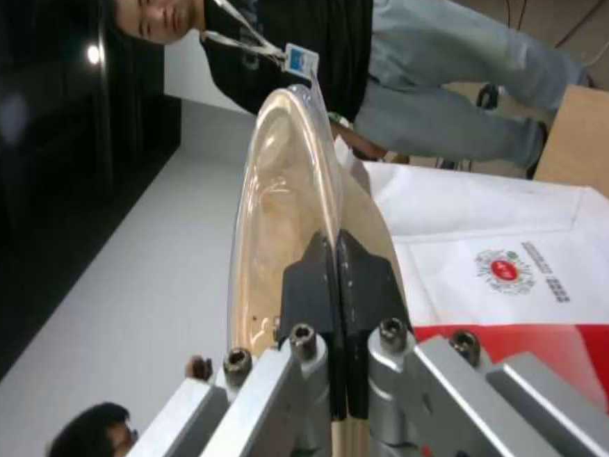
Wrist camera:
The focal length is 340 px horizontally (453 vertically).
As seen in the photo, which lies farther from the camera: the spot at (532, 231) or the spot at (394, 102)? The spot at (394, 102)
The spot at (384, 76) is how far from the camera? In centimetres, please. About 100.6 cm
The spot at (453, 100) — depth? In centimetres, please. About 109.0 cm
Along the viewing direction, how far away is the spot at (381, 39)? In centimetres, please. About 95.9 cm
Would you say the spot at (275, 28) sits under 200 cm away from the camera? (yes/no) Yes
